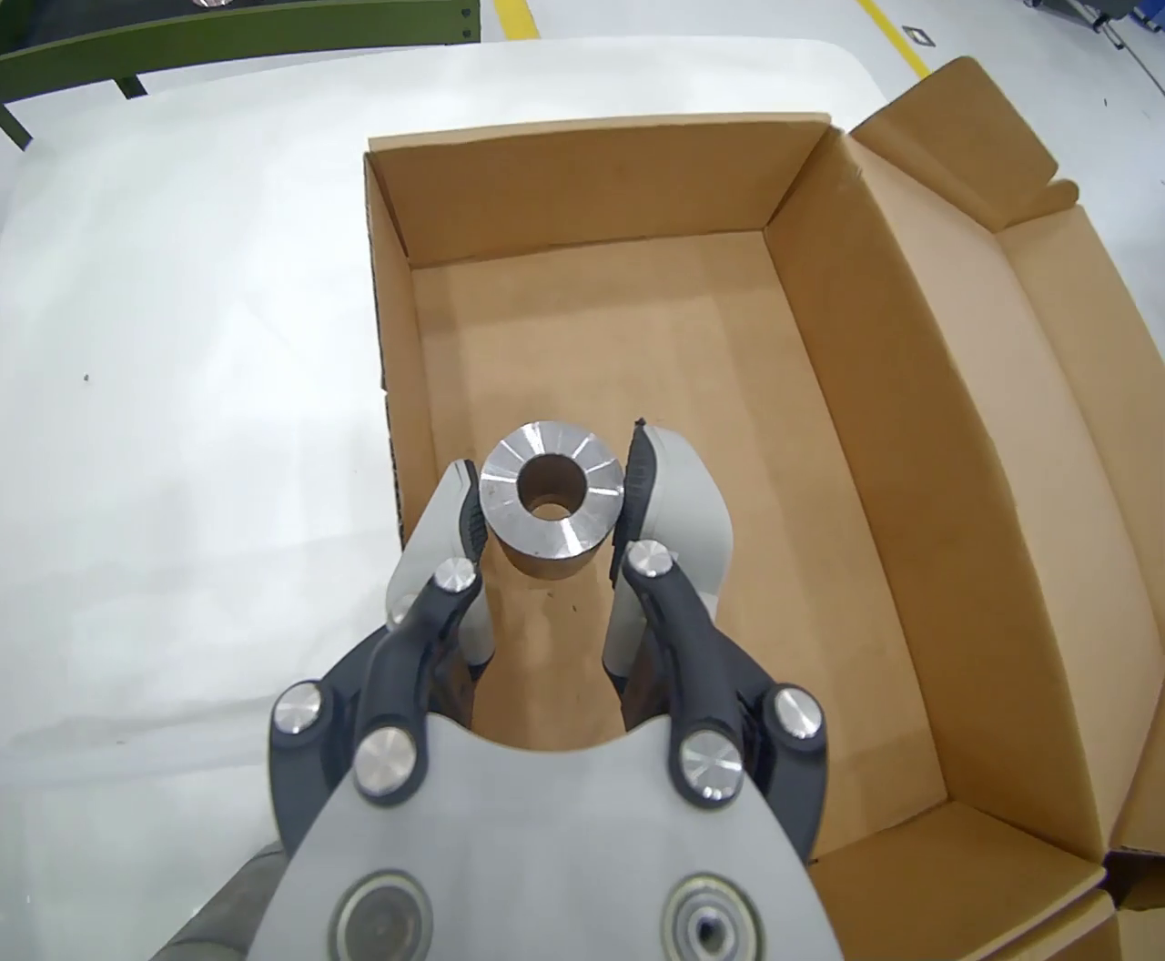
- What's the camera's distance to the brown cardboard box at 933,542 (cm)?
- about 17 centimeters
